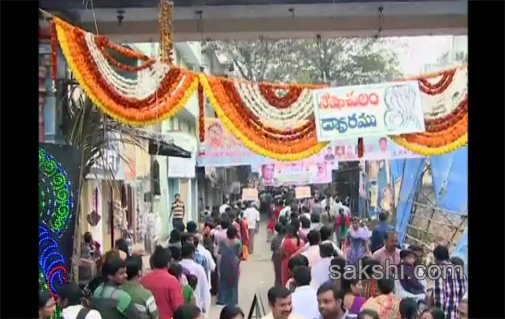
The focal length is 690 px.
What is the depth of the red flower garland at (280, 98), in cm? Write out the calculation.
Edge pixels: (259, 88), (302, 90)
Physical span ≈ 38.3 cm
Apparent span = √((302 - 259)² + (90 - 88)²) = 43 px
Distance = focal length × physical span / apparent span = 690 × 38.3 / 43 = 614.6 cm
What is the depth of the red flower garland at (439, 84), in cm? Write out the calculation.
Edge pixels: (418, 80), (455, 70)
Physical span ≈ 34.0 cm
Apparent span = √((455 - 418)² + (80 - 70)²) = 38 px
Distance = focal length × physical span / apparent span = 690 × 34.0 / 38 = 617.4 cm
